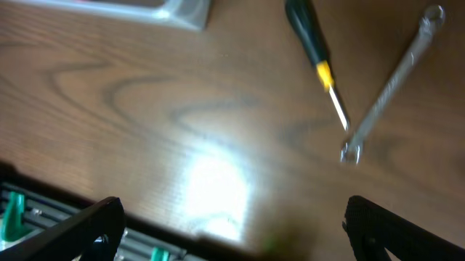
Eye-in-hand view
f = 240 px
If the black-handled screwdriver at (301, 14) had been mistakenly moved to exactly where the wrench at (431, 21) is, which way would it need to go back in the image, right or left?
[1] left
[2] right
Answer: 1
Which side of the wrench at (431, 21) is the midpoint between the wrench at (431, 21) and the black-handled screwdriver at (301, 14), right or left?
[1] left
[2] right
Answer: 1
